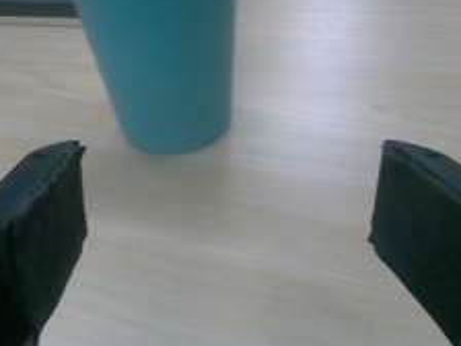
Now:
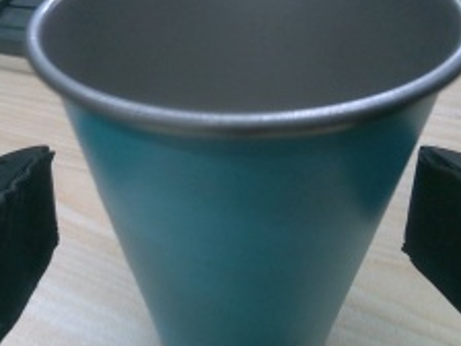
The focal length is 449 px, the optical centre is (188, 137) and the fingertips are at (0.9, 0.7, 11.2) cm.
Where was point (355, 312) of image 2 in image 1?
[249, 114]
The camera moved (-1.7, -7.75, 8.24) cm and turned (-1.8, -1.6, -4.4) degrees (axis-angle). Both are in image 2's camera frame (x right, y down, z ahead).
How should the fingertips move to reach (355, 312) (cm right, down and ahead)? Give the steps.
Same point in image 1: (249, 114)
Lens distortion: small
Corrected for the turn = (249, 114) rotated by (1.8, 1.6, 4.4) degrees = (264, 105)
Shift in y = 105 - 312 = -207 px
Pixels from centre = 105 - 137 = -32 px
Depth = (focal length × move down - pixels from centre × move ahead) / shift = (449 × (-7.75) - (-32) × 8.24) / (-207) = (-3479.75 - (-263.68)) / (-207) = -3216.07 / (-207) = 15.5 cm
Right of the camera = (x - centre x) × depth / focal length = (355 - 188) × 15.5 / 449 = 5.8 cm
Down from the camera = (y - centre y) × depth / focal length = (312 - 137) × 15.5 / 449 = 6.0 cm
From the fingertips = (right, down, depth) - fingertips = (5.8, 6.0, 15.5) - (0.9, 0.7, 11.2) = (4.9, 5.3, 4.3) cm
Is that point where the fingertips would close? no
